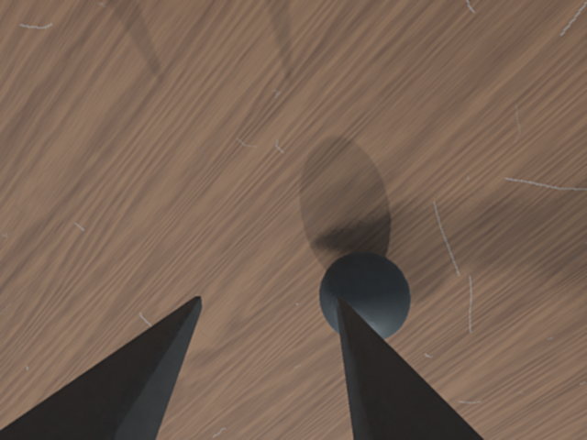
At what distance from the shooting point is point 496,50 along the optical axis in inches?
5.56

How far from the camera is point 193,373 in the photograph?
0.658 feet

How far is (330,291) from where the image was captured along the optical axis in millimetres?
147

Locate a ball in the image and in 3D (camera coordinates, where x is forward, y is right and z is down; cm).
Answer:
(367, 291), at (13.9, 2.9, 2.8)

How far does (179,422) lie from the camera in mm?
214

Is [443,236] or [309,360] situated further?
[309,360]

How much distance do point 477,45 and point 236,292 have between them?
153 mm

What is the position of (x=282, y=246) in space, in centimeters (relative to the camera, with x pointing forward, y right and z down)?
(17.2, -0.5, 1.3)

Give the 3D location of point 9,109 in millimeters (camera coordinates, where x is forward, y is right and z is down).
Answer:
(152, -122, -47)

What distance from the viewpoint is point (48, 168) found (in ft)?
0.528

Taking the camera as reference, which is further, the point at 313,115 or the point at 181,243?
the point at 181,243

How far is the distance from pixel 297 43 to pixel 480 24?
0.234 feet

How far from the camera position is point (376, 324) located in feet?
0.458

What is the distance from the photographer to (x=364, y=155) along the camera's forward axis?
0.513ft

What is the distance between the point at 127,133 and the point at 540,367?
0.795 feet

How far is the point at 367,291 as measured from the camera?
139mm

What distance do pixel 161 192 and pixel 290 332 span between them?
0.319ft

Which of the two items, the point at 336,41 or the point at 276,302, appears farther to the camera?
the point at 276,302
